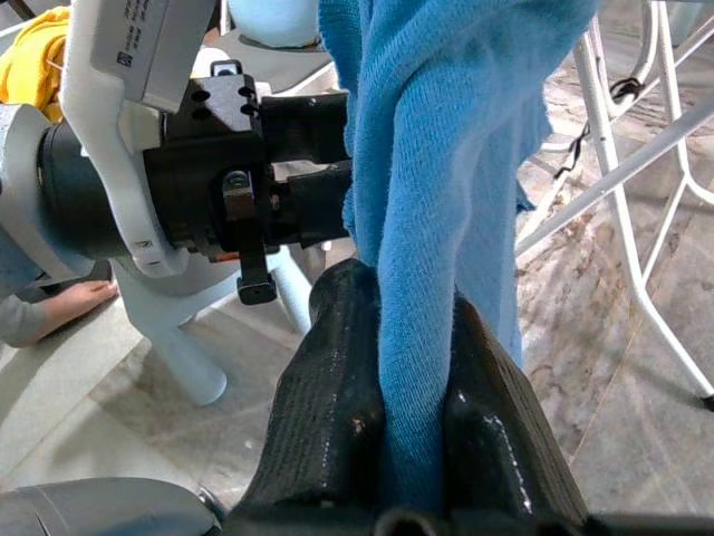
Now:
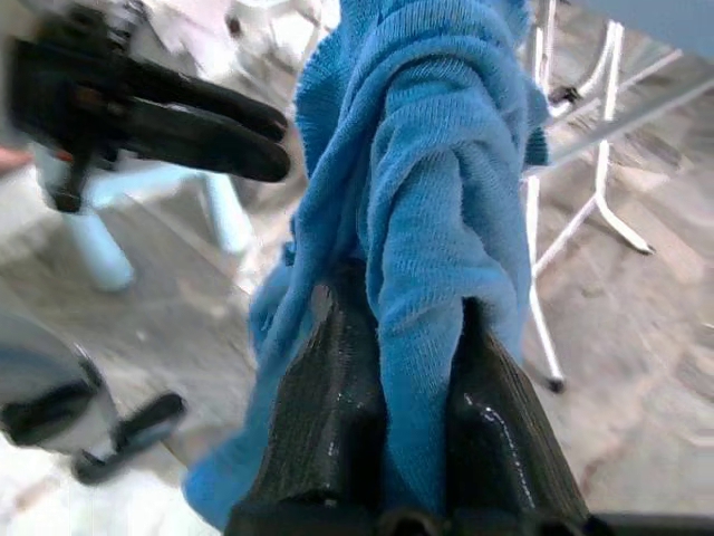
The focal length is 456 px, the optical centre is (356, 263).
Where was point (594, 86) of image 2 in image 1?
[650, 69]
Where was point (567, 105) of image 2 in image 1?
[630, 97]
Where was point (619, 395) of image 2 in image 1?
out of view
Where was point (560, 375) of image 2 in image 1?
[712, 390]
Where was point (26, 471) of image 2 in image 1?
out of view
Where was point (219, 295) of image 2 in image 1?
hidden
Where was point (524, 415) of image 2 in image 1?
on the gripper
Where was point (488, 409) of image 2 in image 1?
on the gripper
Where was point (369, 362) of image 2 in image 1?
on the gripper
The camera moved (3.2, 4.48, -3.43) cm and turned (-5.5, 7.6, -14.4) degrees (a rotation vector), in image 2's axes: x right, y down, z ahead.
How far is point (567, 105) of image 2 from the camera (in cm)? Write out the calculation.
Match in image 1: (630, 97)
Lens distortion: small
With the camera's turn undone = (630, 97) rotated by (5.5, -7.6, 14.4) degrees = (596, 124)
Shift in x = 596 − 567 = 29 px
Pixels from centre = 596 − 356 = 240 px
Depth = (focal length × move right − pixels from centre × move ahead) ÷ shift = (456 × 3.2 − 240 × (-3.43)) ÷ 29 = (1459.2 − (-823.2)) ÷ 29 = 2282.4 ÷ 29 = 78.7 cm
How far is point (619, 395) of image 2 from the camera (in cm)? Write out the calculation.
Match in image 1: out of view, so can't triangulate
Estimated depth ≈ 92.5 cm
